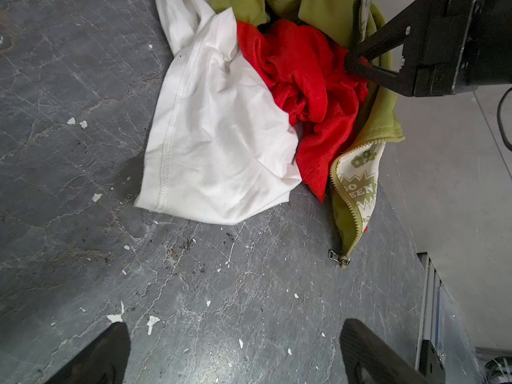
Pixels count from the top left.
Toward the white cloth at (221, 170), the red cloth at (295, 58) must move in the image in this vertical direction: down.
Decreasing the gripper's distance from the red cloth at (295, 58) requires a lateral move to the right.
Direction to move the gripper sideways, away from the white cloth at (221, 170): right.
